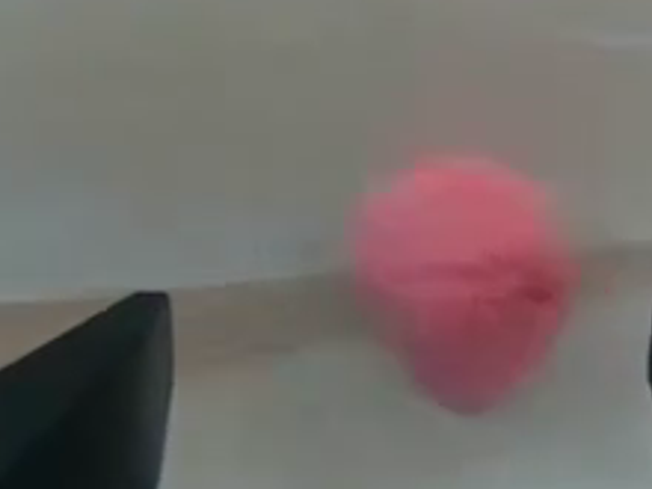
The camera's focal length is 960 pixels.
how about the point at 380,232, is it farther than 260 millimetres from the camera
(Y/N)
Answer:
N.
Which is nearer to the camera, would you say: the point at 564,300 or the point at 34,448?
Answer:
The point at 34,448.
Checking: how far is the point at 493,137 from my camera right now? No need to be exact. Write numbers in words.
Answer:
One hundred sixteen millimetres.
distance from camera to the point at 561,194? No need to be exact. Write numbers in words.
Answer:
One hundred twenty millimetres.
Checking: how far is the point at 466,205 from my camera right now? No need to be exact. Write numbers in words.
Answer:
One hundred twenty millimetres.
